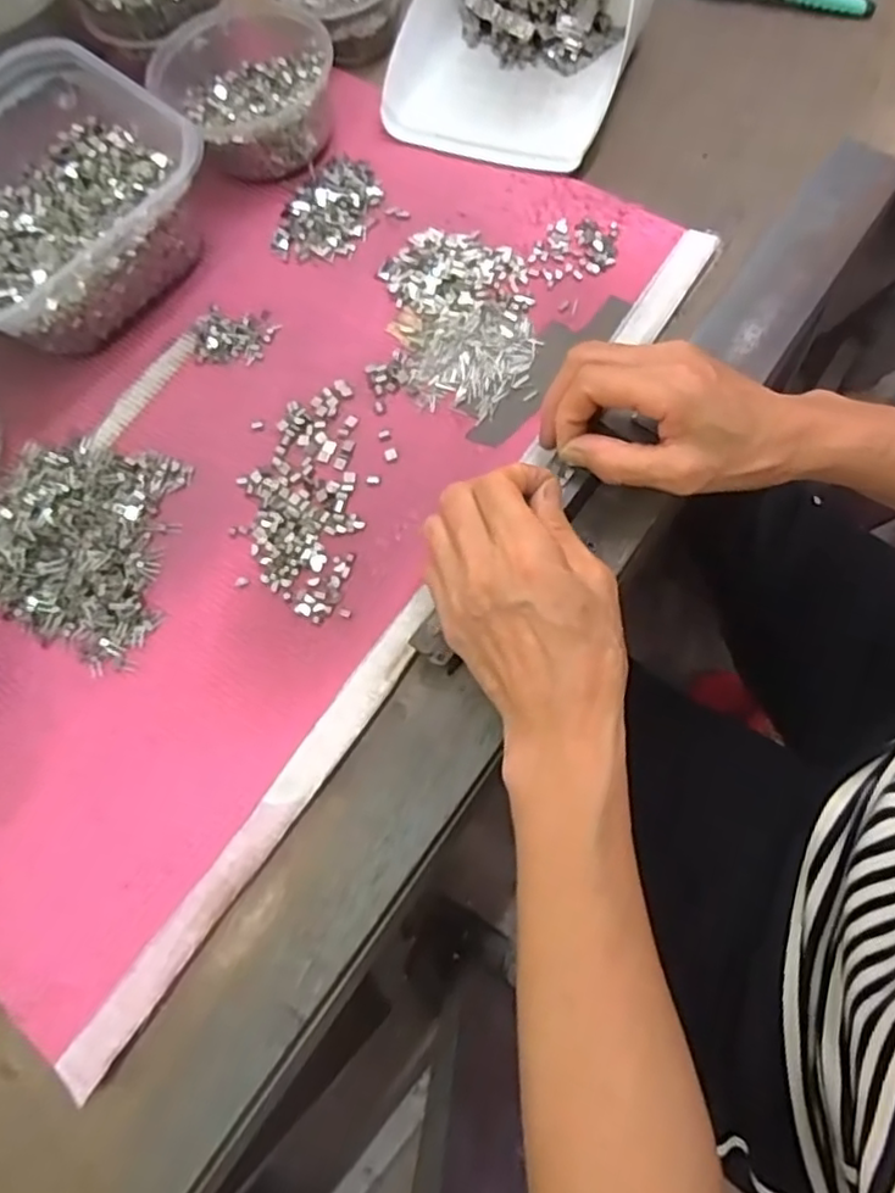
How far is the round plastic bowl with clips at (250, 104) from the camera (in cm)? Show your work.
Edges: (145, 86), (329, 86)
True size ≈ 12.2 cm
Size in the image = 329 − 145 = 184 px
Focal length ≈ 740 px
Distance = focal length × true size / size in the image = 740 × 12.2 / 184 = 49.1 cm
